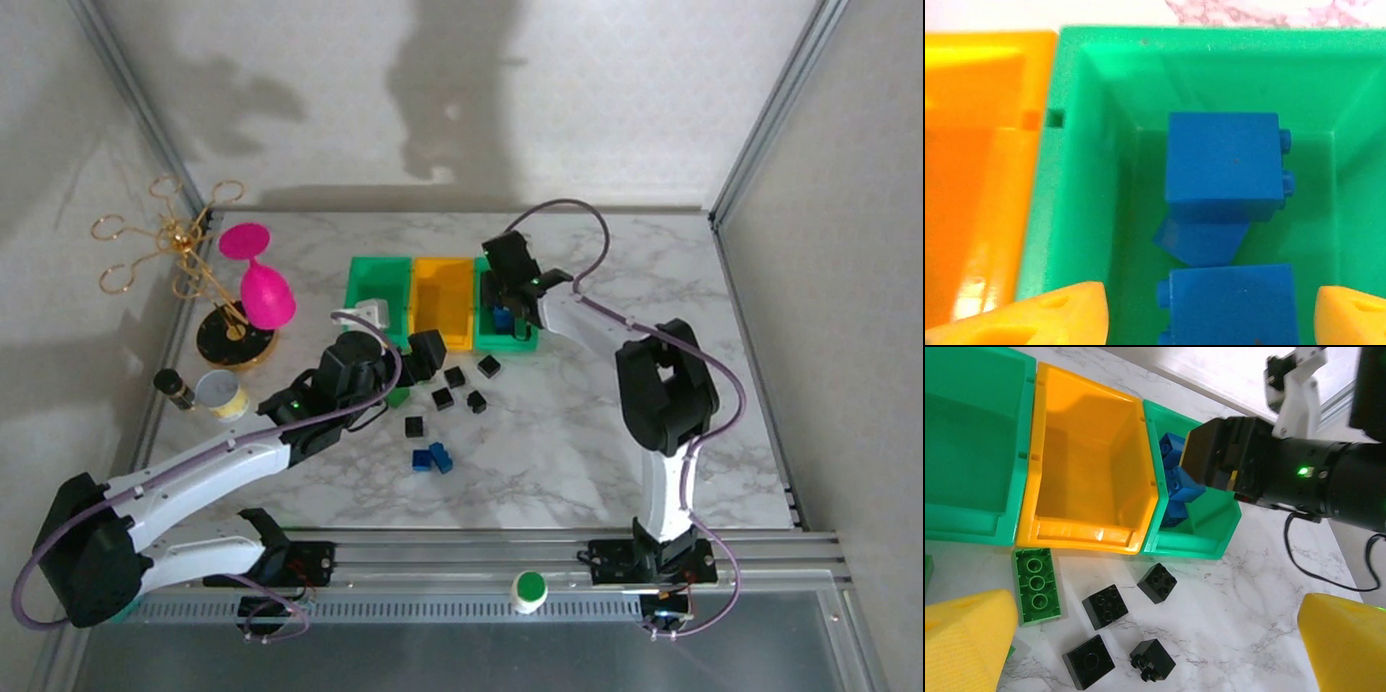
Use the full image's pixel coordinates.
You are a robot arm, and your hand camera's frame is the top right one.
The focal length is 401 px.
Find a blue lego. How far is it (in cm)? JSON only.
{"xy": [1235, 321], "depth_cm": 11.9}
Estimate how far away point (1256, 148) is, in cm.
13.5
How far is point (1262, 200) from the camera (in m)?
0.131
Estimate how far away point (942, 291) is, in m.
0.192
